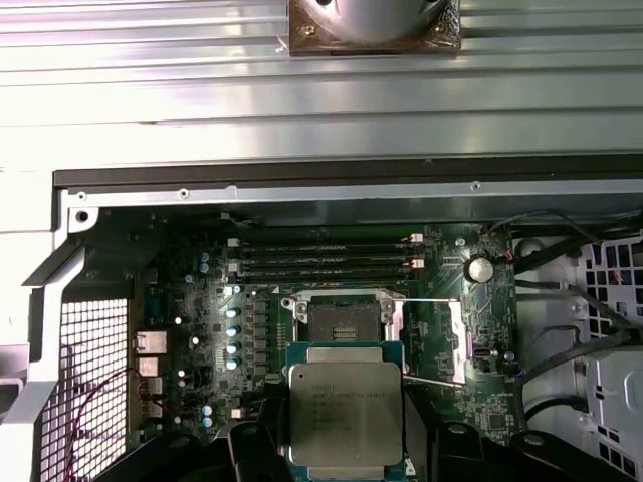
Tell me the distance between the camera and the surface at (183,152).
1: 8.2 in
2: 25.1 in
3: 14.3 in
3
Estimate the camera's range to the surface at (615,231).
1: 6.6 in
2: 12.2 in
2
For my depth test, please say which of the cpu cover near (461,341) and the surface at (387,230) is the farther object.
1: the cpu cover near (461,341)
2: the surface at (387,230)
2
